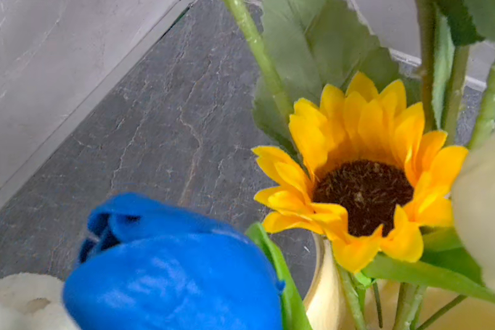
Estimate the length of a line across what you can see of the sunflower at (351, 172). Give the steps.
Real size: about 6.2 cm
Edges: (291, 115), (422, 239)
Apparent size = sqrt((422 - 291)^2 + (239 - 115)^2) = 180 px
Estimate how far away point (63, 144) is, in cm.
49.8
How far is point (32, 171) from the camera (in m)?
0.483
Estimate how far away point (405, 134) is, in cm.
14.6
